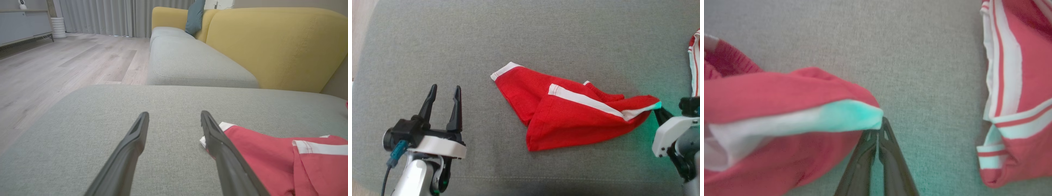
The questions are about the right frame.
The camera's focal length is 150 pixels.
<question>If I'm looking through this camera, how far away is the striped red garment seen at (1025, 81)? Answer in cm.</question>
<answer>11.7 centimetres.</answer>
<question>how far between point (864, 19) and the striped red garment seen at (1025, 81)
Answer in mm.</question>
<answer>That's roughly 164 millimetres.</answer>
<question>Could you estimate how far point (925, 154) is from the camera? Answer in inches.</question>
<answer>4.7 inches.</answer>
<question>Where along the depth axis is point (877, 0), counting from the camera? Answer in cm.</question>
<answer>Depth: 18.5 centimetres.</answer>
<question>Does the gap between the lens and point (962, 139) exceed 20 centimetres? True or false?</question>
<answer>false</answer>
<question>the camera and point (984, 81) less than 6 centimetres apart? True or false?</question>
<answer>false</answer>
